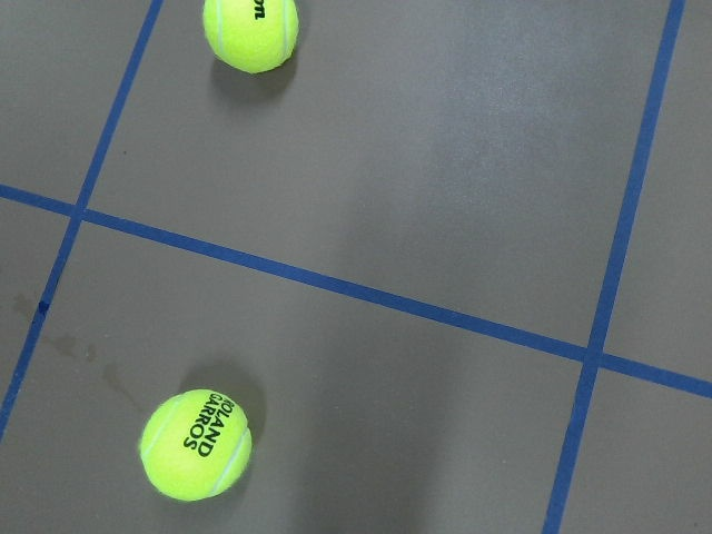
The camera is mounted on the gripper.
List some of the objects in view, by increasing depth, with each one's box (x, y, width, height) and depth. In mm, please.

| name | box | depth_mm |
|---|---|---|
| yellow tennis ball | [139, 389, 112, 112] | 308 |
| yellow tennis ball | [202, 0, 97, 73] | 357 |

